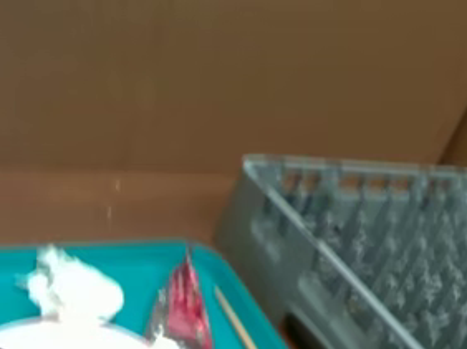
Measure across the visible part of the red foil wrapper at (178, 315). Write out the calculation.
Real span ≈ 4.9 cm
Edges: (150, 322), (204, 309)
Apparent span = √((204 - 150)² + (322 - 309)²) = 56 px
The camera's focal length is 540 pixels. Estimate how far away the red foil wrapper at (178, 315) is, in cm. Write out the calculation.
Depth = focal length × real span / apparent span = 540 × 4.9 / 56 = 47.2 cm
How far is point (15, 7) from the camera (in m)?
0.55
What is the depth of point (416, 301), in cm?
60.8
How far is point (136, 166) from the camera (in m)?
0.73
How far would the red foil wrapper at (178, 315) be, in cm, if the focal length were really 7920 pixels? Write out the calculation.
Depth = focal length × real span / apparent span = 7920 × 4.9 / 56 = 693.0 cm
